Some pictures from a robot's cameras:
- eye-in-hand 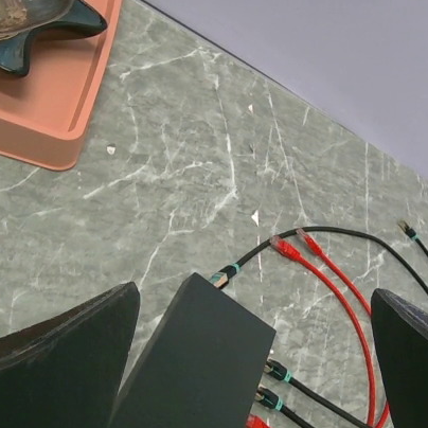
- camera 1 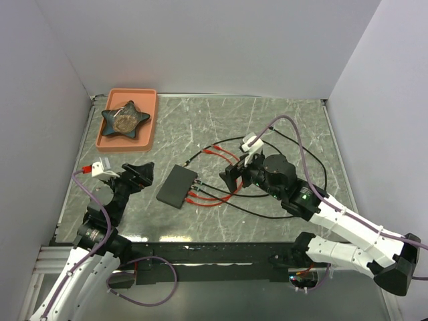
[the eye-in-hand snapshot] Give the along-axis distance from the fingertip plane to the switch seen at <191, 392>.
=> around 0.034 m
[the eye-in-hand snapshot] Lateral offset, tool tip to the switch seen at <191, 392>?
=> 0.055 m to the left
